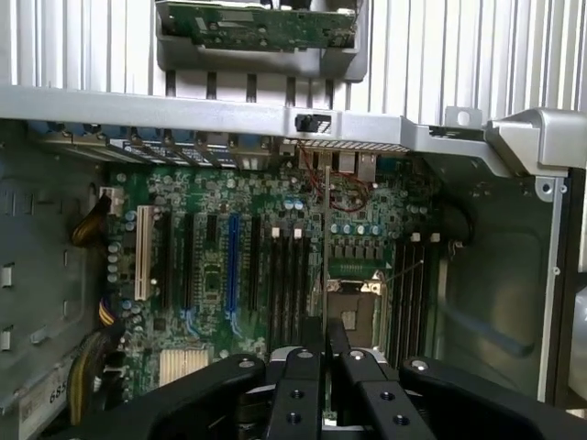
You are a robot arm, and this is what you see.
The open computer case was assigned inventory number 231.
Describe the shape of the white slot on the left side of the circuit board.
It is a long, thin rectangle.
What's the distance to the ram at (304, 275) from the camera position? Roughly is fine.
about 14 inches
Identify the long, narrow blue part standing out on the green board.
It is an expansion card slot.
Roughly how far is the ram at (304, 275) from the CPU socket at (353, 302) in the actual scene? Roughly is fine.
about 2 inches
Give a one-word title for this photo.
Hardware
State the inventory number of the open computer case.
The open computer case has inventory number 231.
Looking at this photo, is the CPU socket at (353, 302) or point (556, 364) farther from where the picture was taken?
the CPU socket at (353, 302)
